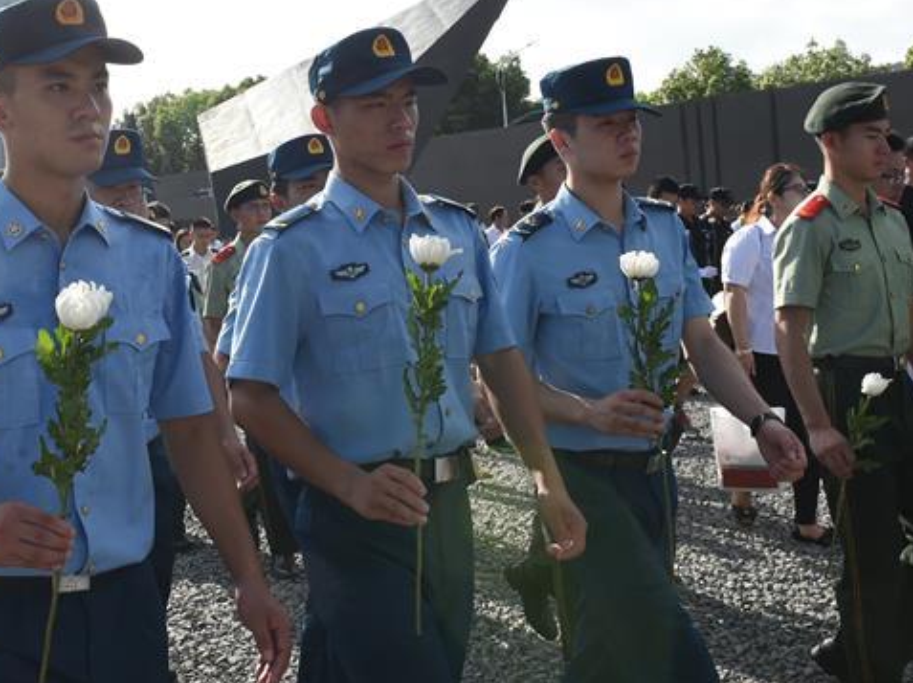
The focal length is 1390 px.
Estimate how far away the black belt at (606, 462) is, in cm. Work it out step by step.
Edges: (556, 458), (670, 462)
True span ≈ 32.6 cm
Span in pixels = √((670 - 556)² + (462 - 458)²) = 114 px
Depth = focal length × true span / span in pixels = 1390 × 32.6 / 114 = 397.5 cm
